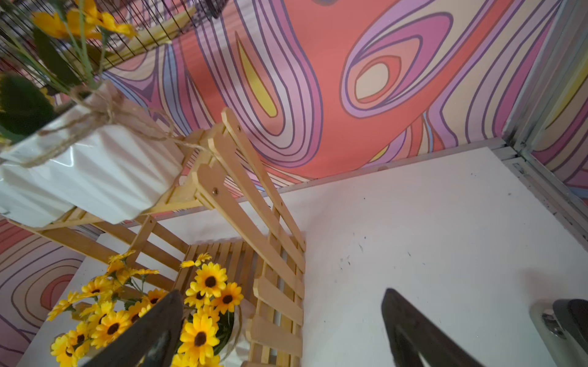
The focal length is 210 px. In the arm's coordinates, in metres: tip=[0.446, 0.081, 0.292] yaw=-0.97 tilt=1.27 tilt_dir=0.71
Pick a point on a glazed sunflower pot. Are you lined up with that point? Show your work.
Glazed sunflower pot: at (113, 172)
Spot straight below the gripper: below the picture
Offset right in the picture ≈ -0.127 m
Offset up in the picture ≈ 0.085 m
Picture right, in the arm's axes = (cos(yaw), sin(yaw)) = (cos(-0.97), sin(-0.97)) = (0.565, -0.825)
Picture up, in the arm's axes = (-sin(yaw), cos(yaw)) = (0.825, 0.565)
Move = offset right × picture right + offset up × picture up = -0.127 × (0.565, -0.825) + 0.085 × (0.825, 0.565) = (-0.002, 0.153) m
New position = tip + move = (0.446, 0.081) + (-0.002, 0.153) = (0.444, 0.234) m
Distance to move = √((-0.002)² + 0.153²) = 0.153 m
Lined up (within 0.02 m)? 0.153 ≥ 0.02, so no
